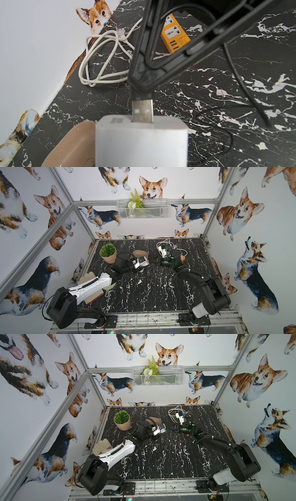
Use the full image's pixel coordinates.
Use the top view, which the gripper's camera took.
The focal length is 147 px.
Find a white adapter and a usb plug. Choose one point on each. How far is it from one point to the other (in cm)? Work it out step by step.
White adapter: at (141, 164), depth ≈ 7.0 cm
Usb plug: at (142, 110), depth ≈ 7.9 cm
Gap across the image ≈ 2.3 cm
Depth gap = 7.9 - 7.0 = 0.9 cm
Total distance = sqrt(gap across the image^2 + depth gap^2) = sqrt(2.3^2 + 0.9^2) = 2.5 cm
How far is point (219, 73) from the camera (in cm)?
30.2
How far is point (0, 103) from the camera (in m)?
0.390
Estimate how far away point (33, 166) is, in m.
0.360
